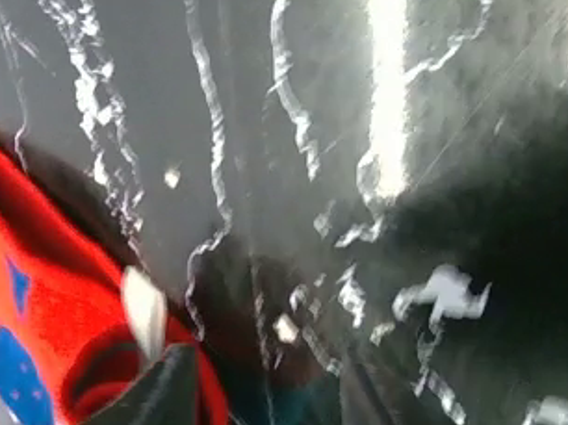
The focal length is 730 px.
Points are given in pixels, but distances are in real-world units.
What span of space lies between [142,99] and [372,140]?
0.07 m

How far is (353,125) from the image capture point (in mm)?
137

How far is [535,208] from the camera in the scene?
4.60 inches

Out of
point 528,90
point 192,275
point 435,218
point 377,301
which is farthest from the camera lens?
point 192,275

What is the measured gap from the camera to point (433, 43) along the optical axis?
0.386 ft

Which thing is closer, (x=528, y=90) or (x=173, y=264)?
(x=528, y=90)

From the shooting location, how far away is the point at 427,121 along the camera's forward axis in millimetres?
125

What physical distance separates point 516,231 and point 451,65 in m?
0.03

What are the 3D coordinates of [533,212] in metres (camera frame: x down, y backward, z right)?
(0.000, -0.117, 0.040)

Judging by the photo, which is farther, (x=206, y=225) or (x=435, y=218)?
(x=206, y=225)

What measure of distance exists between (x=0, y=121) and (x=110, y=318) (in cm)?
8.1

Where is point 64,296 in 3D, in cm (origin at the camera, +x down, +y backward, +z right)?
(2.7, -23.3, -7.1)

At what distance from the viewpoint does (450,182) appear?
0.13 m

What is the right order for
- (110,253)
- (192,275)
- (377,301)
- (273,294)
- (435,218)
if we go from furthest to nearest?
(110,253)
(192,275)
(273,294)
(377,301)
(435,218)

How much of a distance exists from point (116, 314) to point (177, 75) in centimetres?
9.0

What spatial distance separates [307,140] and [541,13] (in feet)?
0.18

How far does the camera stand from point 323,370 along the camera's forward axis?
17.8 cm

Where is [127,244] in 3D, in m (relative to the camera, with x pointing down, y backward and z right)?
(0.010, -0.223, -0.048)

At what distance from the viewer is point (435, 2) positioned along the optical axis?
0.375ft

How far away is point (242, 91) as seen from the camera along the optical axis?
0.15m

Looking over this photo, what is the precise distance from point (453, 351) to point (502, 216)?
0.03m

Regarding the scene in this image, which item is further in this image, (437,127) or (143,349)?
(143,349)

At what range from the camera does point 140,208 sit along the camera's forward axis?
0.683 feet
